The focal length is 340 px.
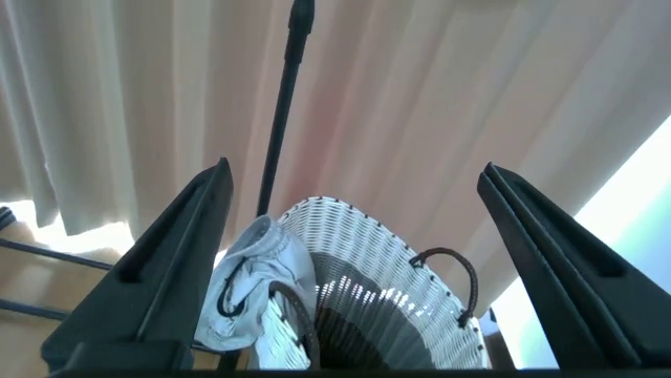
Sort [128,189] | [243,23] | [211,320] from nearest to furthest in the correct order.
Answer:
[211,320]
[243,23]
[128,189]

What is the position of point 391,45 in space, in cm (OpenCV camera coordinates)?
(12.7, -31.7, 74.7)

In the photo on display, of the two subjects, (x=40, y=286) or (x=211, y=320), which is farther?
(x=40, y=286)

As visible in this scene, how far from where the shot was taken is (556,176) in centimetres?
81.8

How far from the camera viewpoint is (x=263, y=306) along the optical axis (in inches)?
18.31

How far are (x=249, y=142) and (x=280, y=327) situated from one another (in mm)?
550

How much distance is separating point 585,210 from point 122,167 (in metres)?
1.207

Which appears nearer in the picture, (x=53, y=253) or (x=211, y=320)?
(x=211, y=320)

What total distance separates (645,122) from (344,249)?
0.672m

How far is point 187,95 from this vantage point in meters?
0.793

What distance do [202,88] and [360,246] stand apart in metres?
0.508

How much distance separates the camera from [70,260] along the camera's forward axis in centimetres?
88.7

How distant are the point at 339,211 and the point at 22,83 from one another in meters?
0.753

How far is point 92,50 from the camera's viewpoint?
714mm

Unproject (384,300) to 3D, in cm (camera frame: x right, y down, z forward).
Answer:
(10.8, 23.5, 72.8)

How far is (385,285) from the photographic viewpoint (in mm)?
720

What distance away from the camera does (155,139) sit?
84.9 cm

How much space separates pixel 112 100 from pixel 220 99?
0.812 feet

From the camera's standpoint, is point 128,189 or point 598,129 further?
point 128,189

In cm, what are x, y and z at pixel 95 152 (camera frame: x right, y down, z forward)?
(-60.3, -9.5, 86.0)

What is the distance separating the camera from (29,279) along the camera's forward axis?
82.6 cm

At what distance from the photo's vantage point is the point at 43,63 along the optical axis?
710mm

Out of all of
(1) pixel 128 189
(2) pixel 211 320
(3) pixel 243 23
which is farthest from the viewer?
(1) pixel 128 189
